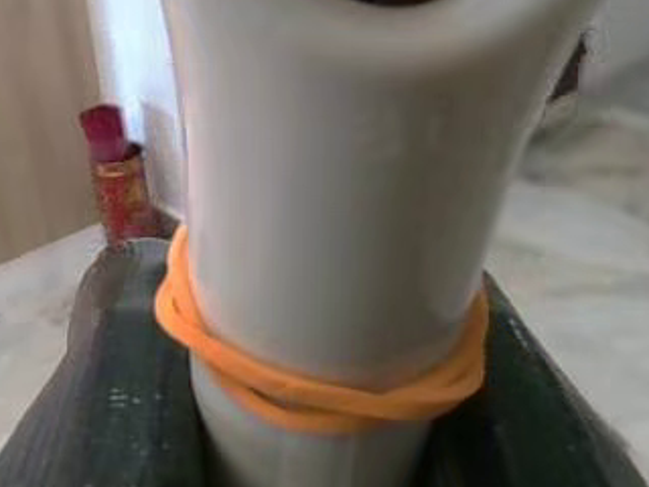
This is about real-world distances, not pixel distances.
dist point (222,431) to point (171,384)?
around 0.6 cm
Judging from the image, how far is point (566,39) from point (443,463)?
around 3.9 cm
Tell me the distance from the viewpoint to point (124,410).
around 6.1 cm
